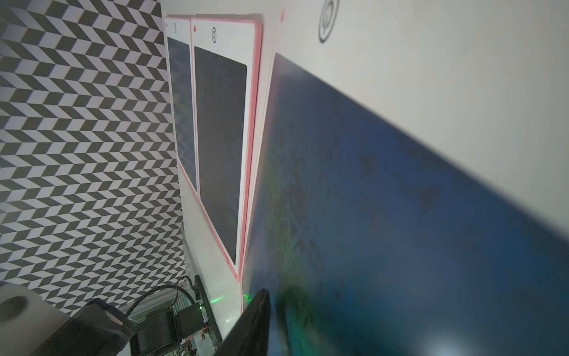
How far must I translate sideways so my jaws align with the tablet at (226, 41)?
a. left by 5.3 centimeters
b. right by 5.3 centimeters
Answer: a
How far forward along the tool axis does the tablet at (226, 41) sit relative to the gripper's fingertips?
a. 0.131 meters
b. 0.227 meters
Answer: a
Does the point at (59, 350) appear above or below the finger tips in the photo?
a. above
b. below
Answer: b
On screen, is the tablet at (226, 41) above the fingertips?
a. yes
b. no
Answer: a
